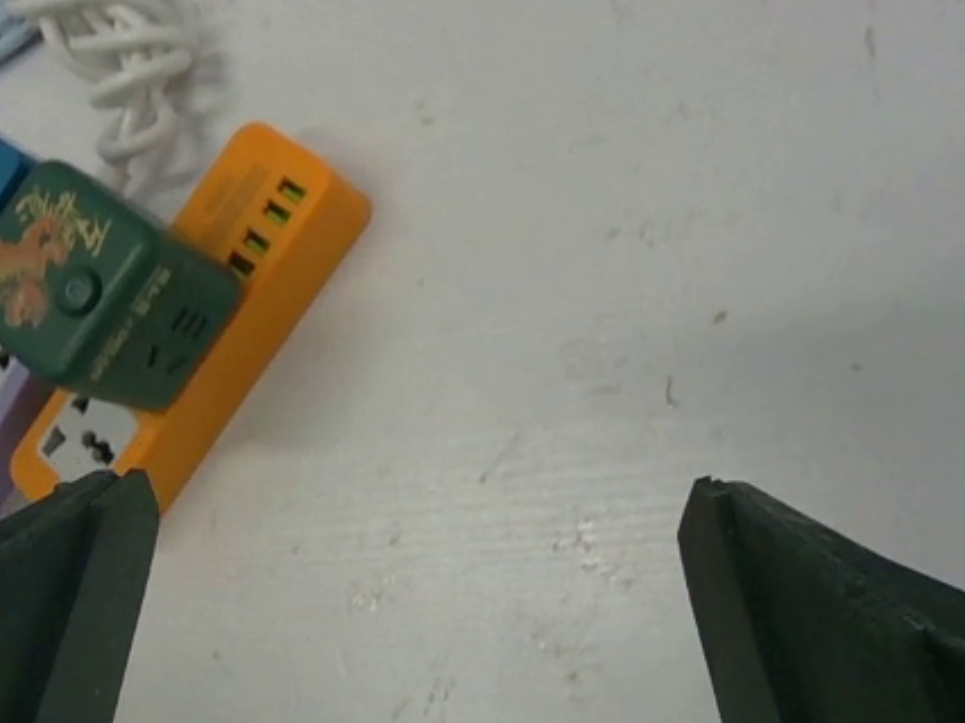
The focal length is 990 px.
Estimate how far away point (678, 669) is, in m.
0.287
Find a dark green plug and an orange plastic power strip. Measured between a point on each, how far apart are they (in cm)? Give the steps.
Dark green plug: pixel (105, 302), depth ~ 28.3 cm
Orange plastic power strip: pixel (270, 214), depth ~ 34.1 cm
Gap across the image ~ 5.1 cm
Depth gap = 34.1 - 28.3 = 5.8 cm
Straight-line distance = sqrt(gap across the image**2 + depth gap**2) = sqrt(5.1**2 + 5.8**2) = 7.7 cm
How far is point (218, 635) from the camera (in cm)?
34.3
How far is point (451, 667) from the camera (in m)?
0.311
